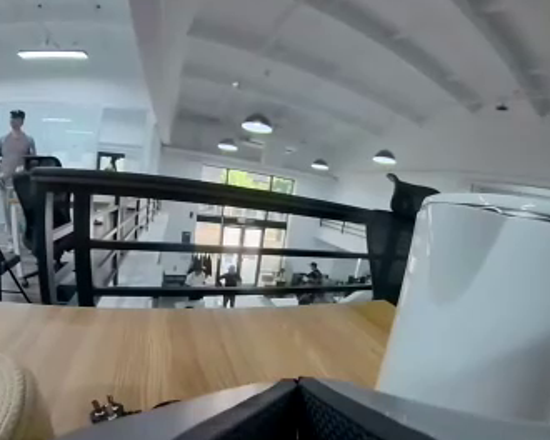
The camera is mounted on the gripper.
estimated depth of point x=415, y=134 = 522cm.
3D distance between point x=450, y=67 and point x=415, y=134 = 207cm.
farthest of point x=127, y=99 and point x=450, y=67 = Point x=127, y=99.
point x=517, y=170 depth from viewpoint = 347cm.
closest between point x=525, y=164 and point x=445, y=174 = Point x=525, y=164.
depth at point x=119, y=142 = 466cm.
